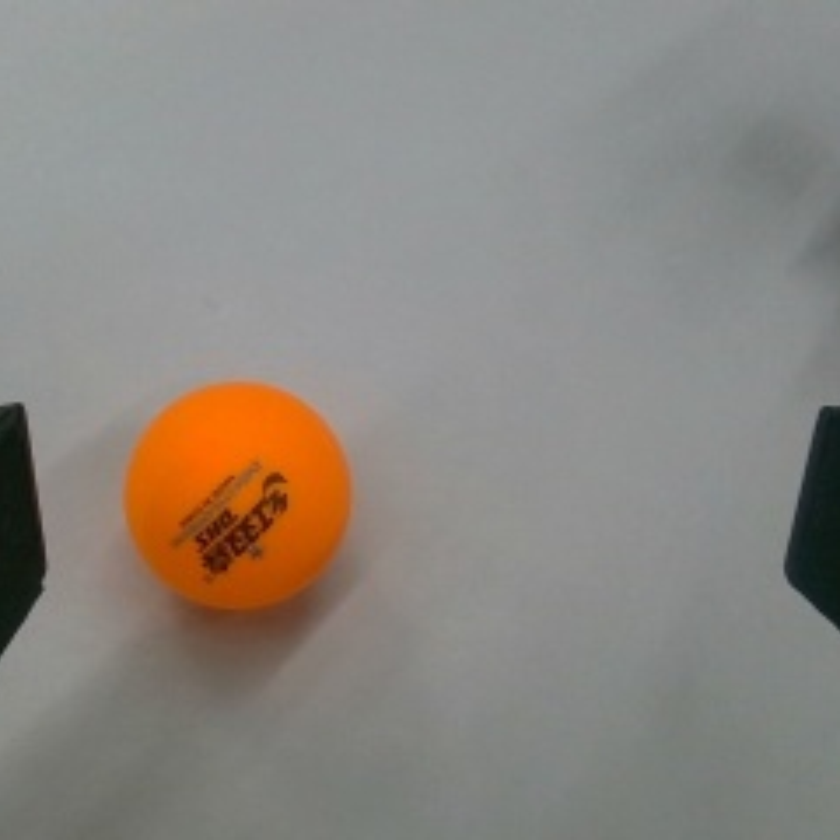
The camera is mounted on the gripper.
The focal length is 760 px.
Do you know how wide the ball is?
4 centimeters
